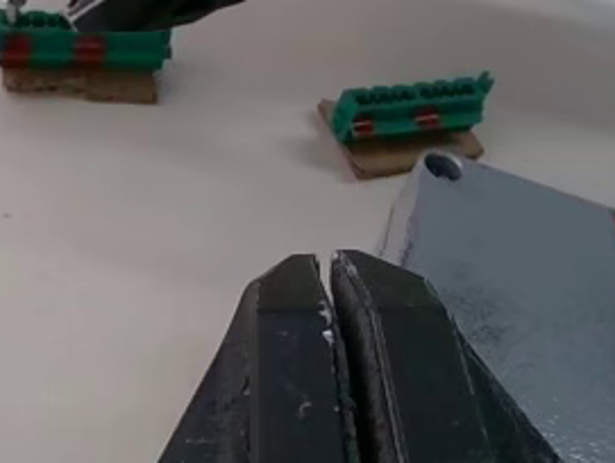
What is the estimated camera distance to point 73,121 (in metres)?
0.220

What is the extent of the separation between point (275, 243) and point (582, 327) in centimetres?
8.4

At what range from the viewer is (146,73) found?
0.755 ft

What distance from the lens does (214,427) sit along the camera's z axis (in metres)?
0.069

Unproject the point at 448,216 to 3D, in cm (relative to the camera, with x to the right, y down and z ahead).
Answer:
(2.5, -0.3, 16.0)

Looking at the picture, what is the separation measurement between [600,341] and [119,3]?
0.447ft

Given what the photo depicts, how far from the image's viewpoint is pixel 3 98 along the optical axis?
0.220 m

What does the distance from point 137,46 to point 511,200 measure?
106 mm

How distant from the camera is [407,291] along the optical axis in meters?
0.081

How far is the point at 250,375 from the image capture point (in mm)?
71

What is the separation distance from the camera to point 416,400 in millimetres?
67

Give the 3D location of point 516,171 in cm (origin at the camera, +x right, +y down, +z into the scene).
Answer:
(5.7, -1.6, 25.1)

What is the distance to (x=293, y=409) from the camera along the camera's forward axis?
67mm

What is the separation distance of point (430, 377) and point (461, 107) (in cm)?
17.3

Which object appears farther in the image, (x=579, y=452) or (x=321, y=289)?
(x=579, y=452)

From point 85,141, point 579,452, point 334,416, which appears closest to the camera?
point 334,416

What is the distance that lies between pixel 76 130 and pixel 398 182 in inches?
3.29

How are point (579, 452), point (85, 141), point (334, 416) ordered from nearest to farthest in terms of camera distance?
point (334, 416) → point (579, 452) → point (85, 141)

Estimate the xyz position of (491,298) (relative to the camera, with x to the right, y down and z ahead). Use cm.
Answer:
(3.0, 1.1, 14.9)

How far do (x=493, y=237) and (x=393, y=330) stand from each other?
87 millimetres

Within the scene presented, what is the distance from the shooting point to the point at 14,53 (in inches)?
8.51

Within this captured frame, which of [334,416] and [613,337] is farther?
[613,337]
